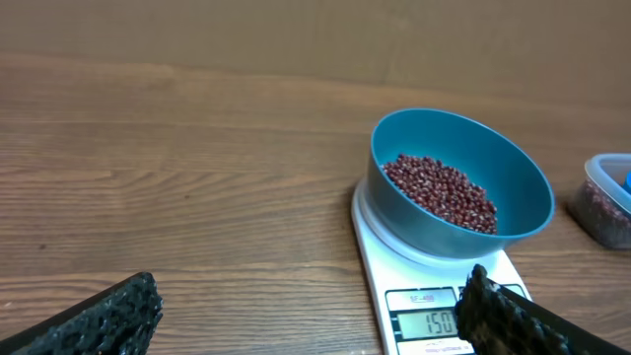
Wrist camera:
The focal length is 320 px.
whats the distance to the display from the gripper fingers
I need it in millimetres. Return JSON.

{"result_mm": 216}

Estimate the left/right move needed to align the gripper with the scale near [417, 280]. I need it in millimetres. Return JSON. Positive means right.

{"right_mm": 91}

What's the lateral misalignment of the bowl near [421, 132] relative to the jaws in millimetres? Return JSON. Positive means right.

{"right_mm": 117}

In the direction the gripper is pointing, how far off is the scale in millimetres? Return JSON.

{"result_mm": 148}

